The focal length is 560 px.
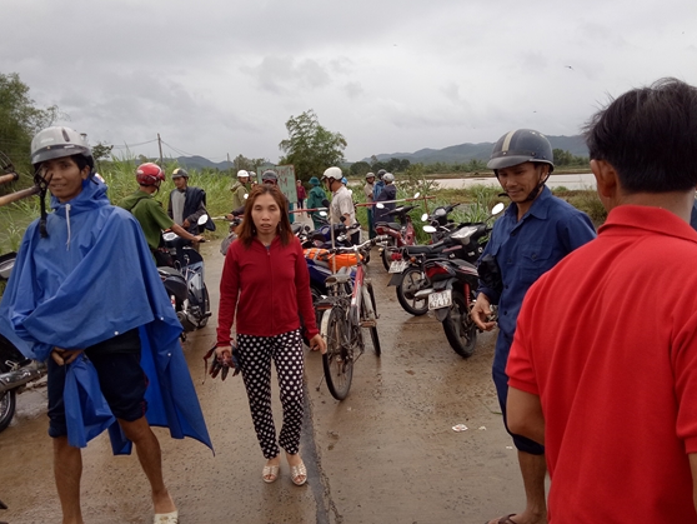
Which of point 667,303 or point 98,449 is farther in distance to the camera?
point 98,449

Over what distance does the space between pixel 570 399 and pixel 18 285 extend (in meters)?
2.34

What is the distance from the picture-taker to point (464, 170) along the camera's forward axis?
60.8m

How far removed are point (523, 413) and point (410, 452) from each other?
2.45 meters

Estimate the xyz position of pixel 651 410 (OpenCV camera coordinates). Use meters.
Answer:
(0.48, 0.23, 0.89)

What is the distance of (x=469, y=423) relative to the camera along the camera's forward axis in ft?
12.8

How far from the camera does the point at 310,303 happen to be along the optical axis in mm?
3321

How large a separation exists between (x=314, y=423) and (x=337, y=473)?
748 millimetres

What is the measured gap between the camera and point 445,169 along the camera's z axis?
6597 centimetres

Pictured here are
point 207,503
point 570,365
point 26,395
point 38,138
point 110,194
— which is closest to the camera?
point 570,365

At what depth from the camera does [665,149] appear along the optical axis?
3.21ft

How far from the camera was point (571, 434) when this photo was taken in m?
1.02

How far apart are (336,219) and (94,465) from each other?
512 centimetres

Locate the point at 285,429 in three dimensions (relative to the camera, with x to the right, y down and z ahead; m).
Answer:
(-0.36, 0.96, 3.21)

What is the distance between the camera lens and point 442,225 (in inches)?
319

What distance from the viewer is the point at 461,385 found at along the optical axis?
4628 millimetres

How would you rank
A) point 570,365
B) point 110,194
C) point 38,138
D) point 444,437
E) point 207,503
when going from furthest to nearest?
point 110,194
point 444,437
point 207,503
point 38,138
point 570,365

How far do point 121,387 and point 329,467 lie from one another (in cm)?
140

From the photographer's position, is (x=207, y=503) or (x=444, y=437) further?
(x=444, y=437)

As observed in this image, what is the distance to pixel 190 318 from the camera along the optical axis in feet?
19.7

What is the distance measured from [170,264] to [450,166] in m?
65.7

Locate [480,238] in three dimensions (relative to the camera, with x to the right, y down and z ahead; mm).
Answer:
(1458, -261, 6266)
